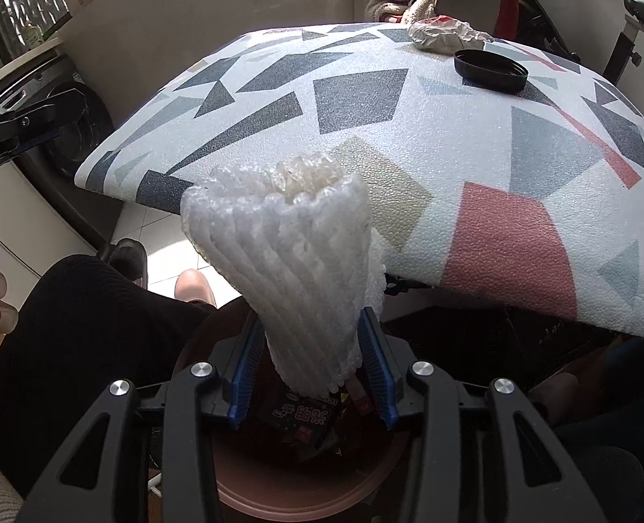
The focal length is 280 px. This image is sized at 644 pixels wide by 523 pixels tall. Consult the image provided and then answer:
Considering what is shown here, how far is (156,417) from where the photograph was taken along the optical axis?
62 millimetres

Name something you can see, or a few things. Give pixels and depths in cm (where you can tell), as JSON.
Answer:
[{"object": "washing machine", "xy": [99, 124], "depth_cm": 86.1}, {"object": "white foam fruit net", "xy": [292, 252]}, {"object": "brown trash bin", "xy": [302, 498]}]

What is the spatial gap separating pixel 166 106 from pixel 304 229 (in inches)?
16.16

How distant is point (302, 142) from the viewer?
20.0 centimetres

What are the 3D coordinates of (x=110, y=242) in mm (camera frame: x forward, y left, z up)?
(947, 900, 68)

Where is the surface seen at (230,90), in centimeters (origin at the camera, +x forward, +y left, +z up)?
(30.5, 11.9, 22.3)

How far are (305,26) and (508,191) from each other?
1.30 metres

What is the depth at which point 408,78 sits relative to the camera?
243mm

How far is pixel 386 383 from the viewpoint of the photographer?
0.07 meters

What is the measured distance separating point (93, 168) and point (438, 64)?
0.49 m

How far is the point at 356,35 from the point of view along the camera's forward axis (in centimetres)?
38.2

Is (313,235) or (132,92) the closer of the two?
(313,235)

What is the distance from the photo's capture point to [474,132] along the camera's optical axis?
176 mm

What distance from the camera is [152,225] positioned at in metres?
0.95

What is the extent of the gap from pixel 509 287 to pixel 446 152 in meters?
0.10

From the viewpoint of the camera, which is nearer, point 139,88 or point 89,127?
point 89,127

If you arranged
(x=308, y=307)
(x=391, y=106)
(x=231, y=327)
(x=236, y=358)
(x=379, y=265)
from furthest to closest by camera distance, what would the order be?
(x=231, y=327) > (x=391, y=106) > (x=379, y=265) > (x=308, y=307) > (x=236, y=358)

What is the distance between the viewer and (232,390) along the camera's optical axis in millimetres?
72
